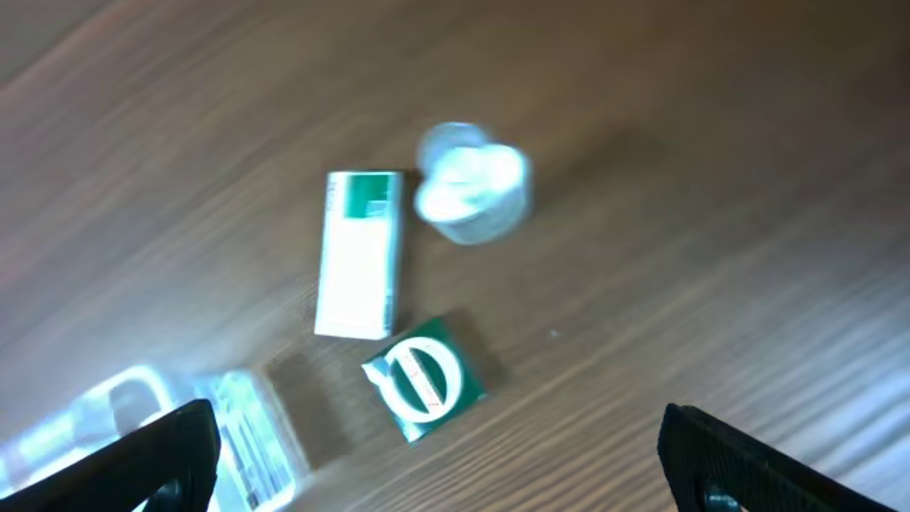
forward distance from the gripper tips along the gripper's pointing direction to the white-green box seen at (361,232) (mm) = 234
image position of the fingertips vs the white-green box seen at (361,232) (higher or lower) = lower
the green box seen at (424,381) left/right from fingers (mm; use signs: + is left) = +19
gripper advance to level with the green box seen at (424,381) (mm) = 173
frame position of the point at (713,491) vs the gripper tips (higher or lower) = lower
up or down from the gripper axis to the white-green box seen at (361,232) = down
